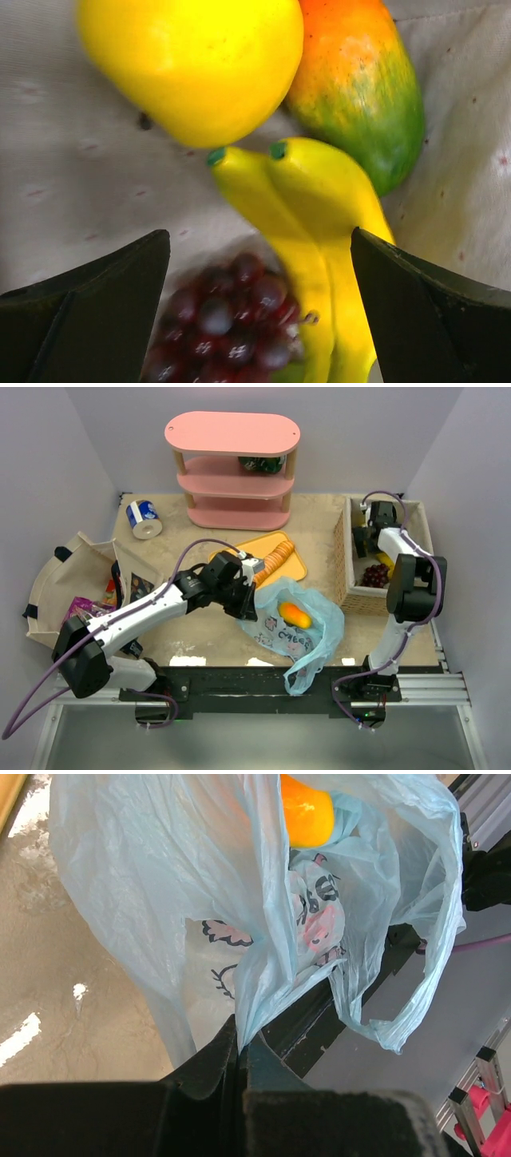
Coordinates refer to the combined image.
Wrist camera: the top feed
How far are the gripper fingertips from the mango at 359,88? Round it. 3 inches.
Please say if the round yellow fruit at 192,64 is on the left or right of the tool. Left.
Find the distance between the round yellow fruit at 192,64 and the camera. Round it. 4 inches.
